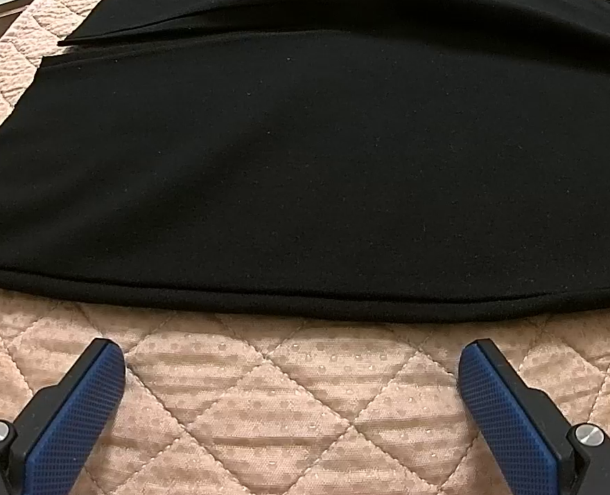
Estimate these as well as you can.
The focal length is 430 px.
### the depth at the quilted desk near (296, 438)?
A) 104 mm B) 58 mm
A)

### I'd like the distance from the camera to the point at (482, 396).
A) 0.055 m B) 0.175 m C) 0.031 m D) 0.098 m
D)

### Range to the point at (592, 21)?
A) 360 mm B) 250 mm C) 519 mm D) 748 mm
B)

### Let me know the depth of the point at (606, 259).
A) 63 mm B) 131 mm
B)

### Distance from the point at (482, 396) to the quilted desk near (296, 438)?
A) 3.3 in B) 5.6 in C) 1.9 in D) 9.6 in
C)

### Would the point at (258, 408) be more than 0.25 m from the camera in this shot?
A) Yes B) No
B)

